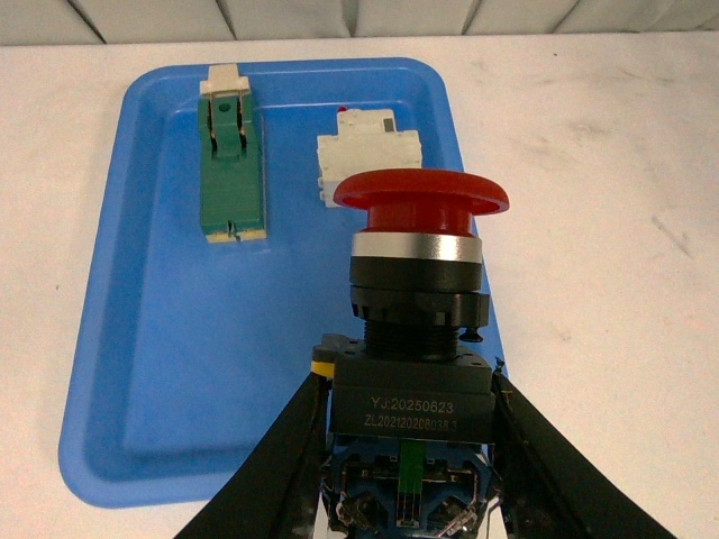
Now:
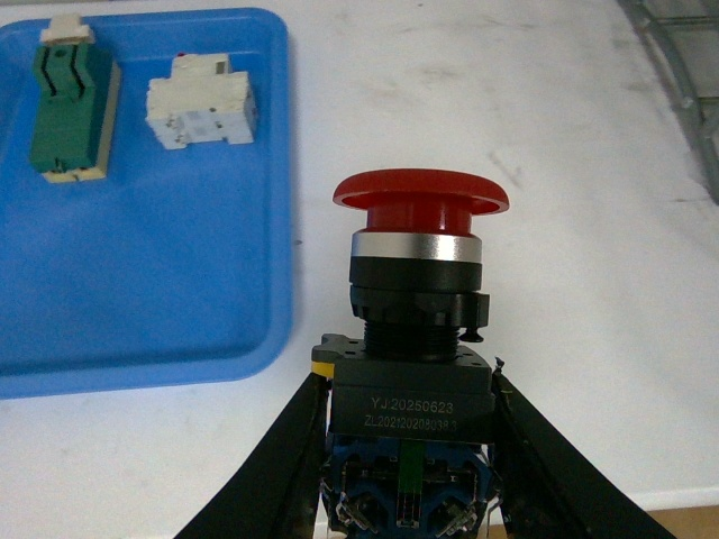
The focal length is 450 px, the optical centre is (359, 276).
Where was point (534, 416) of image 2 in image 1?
on the gripper
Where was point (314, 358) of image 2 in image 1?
on the gripper
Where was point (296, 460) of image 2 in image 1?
on the gripper
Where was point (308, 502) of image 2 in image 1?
on the gripper
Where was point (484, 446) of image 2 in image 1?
on the gripper
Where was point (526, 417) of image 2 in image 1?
on the gripper
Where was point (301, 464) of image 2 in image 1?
on the gripper
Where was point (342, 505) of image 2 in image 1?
on the gripper
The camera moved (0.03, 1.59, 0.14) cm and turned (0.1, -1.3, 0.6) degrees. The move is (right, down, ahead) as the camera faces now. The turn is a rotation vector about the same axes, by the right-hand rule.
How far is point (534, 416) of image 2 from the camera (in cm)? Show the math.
Match in image 1: it moves with the camera, so can't triangulate
Depth: about 8.2 cm
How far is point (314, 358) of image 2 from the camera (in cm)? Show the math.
Match in image 1: it moves with the camera, so can't triangulate
Depth: about 9.0 cm
